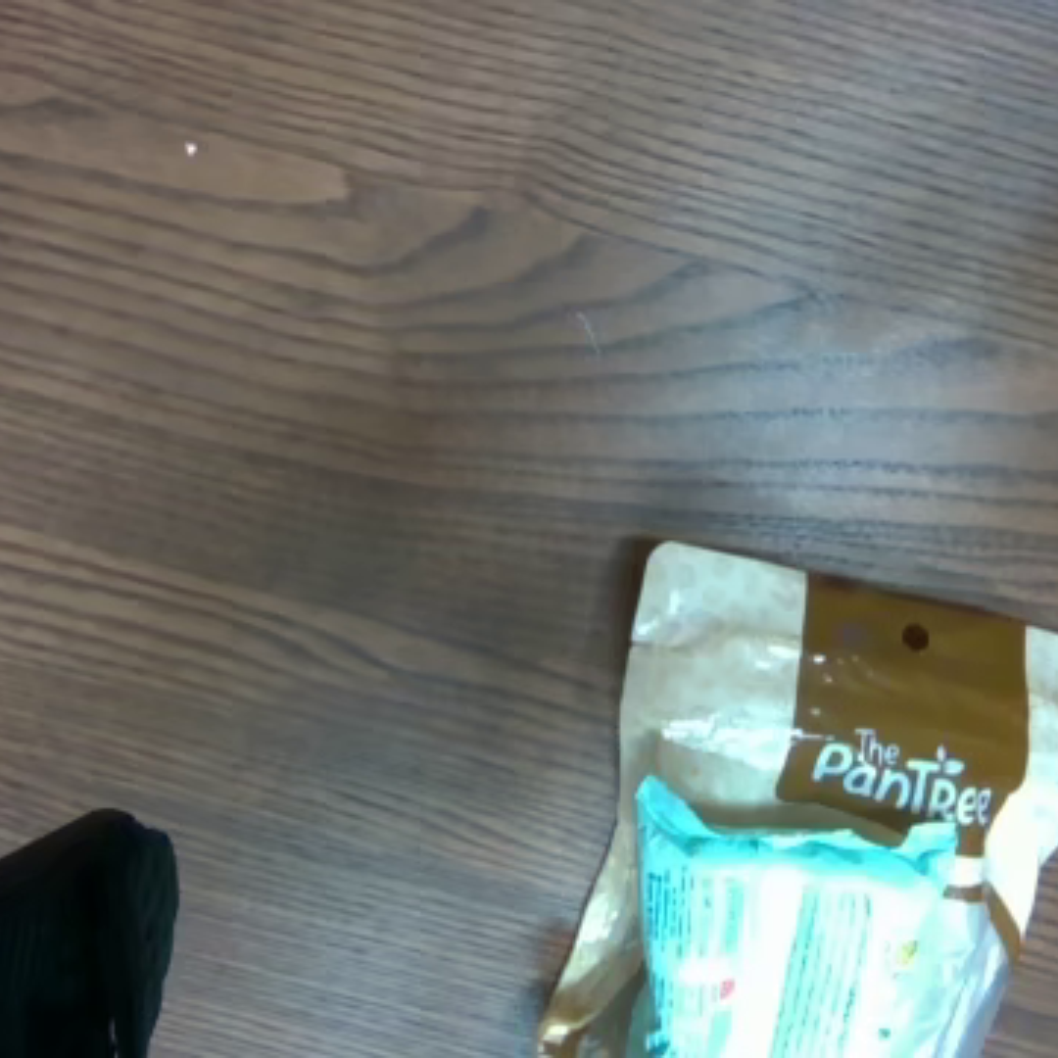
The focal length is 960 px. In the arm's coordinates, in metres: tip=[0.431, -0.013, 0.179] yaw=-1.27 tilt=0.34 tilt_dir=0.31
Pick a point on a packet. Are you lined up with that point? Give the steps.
Packet: pixel (839, 706)
Where the gripper would land: (610, 571)
Gap right in the picture ≈ 0.059 m
Gap up in the picture ≈ -0.028 m
Picture right, in the arm's axes = (cos(yaw), sin(yaw)) = (cos(-1.27), sin(-1.27)) = (0.296, -0.955)
Picture up, in the arm's axes = (-sin(yaw), cos(yaw)) = (0.955, 0.296)
Move = gap right × picture right + gap up × picture up = 0.059 × (0.296, -0.955) + (-0.028) × (0.955, 0.296) = (-0.009, -0.065) m
Goal = tip + move = (0.431, -0.013) + (-0.009, -0.065) = (0.422, -0.078) m
Distance to move = √((-0.009)² + (-0.065)²) = 0.066 m
Lined up (within 0.02 m)? 0.066 ≥ 0.02, so no
